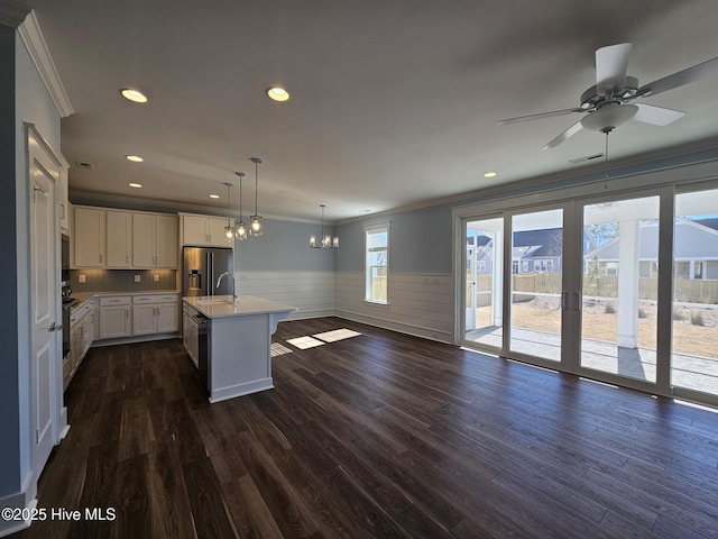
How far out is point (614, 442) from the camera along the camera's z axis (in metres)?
2.34

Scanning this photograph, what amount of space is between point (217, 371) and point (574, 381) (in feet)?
13.9

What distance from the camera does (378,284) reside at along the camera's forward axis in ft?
23.1

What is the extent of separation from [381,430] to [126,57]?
10.6 feet

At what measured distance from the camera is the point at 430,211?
18.8ft

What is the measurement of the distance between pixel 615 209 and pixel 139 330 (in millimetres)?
7423

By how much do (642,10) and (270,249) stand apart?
6850 mm

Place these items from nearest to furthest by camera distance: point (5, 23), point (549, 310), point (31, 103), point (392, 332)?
point (5, 23), point (31, 103), point (549, 310), point (392, 332)

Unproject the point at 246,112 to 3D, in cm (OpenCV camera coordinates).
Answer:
(-95, -132, 245)

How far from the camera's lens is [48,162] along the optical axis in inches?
79.9

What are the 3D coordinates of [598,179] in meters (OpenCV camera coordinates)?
(3.00, -1.13, 3.65)

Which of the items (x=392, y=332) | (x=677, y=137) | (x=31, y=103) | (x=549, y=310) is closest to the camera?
(x=31, y=103)

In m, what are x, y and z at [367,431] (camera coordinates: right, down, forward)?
(0.07, 1.39, 2.49)

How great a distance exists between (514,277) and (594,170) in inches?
67.4

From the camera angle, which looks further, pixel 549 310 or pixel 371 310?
pixel 371 310

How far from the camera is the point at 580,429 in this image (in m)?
2.54

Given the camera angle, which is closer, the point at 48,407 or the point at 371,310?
the point at 48,407

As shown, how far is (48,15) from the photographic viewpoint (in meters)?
1.51

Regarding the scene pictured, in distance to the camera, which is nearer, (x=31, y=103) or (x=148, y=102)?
(x=31, y=103)

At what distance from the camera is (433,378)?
3.67 m

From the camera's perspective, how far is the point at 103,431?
2.45 m

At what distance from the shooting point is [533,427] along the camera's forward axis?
2572 mm

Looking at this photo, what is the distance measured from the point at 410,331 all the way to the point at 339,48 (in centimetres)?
524
